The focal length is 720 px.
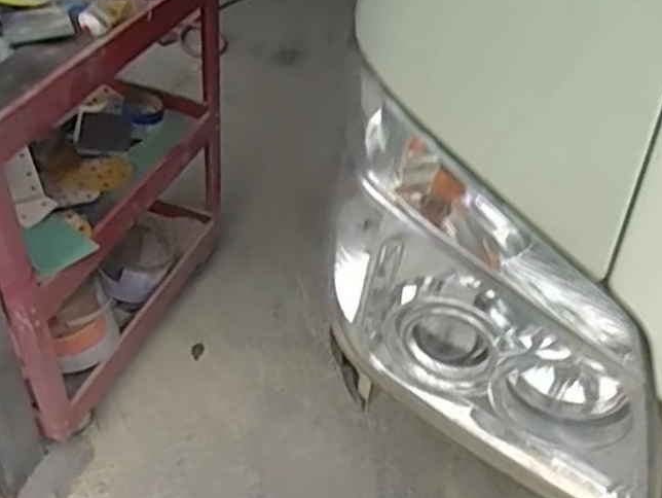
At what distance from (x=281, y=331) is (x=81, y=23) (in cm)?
85.2

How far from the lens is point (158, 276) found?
60.94 inches

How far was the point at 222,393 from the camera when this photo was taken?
1.55 m

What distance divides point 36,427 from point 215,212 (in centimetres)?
71.1

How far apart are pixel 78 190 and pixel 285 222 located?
0.72 metres

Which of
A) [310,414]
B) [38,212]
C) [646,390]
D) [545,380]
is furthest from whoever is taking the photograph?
[310,414]

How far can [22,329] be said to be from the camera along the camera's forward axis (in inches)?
42.83

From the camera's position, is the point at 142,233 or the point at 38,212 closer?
the point at 38,212

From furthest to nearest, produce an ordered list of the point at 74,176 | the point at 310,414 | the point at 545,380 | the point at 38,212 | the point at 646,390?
the point at 310,414 → the point at 74,176 → the point at 38,212 → the point at 545,380 → the point at 646,390

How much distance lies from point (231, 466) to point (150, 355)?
33.4 cm

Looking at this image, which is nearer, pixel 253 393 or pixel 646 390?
pixel 646 390

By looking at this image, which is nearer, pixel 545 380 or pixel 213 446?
pixel 545 380

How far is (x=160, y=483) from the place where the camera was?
1.39 meters

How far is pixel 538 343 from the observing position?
1.862 ft

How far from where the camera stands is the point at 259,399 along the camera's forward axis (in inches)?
61.35

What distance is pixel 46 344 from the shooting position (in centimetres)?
114.2

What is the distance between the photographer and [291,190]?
78.06 inches

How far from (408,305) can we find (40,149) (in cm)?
100.7

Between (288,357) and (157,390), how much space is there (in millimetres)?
302

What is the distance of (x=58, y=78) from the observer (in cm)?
97.9

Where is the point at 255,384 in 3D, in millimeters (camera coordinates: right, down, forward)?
(-169, 303, 1589)

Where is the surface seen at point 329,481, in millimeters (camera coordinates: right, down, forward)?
(-3, 465, 1420)

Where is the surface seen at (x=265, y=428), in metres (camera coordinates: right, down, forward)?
(-0.138, 0.380, 1.501)
